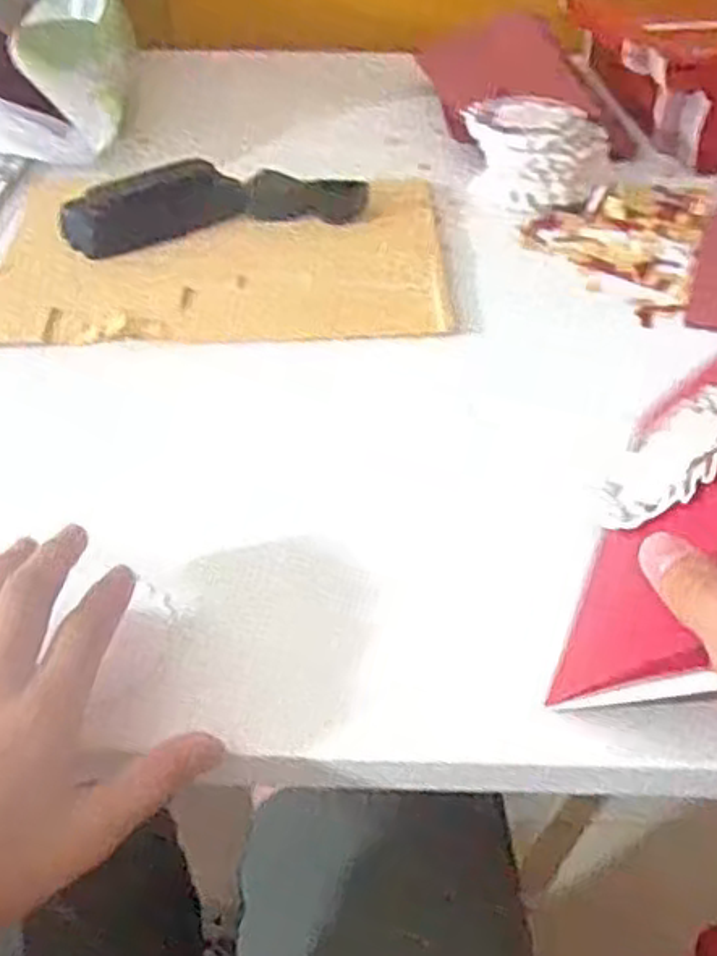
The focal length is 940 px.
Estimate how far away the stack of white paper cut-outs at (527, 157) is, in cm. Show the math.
Endpoints: (466, 134), (607, 134)
True size ≈ 9.0 cm
Size in pixels = 607 − 466 = 141 px
Depth = focal length × true size / size in pixels = 940 × 9.0 / 141 = 60.0 cm
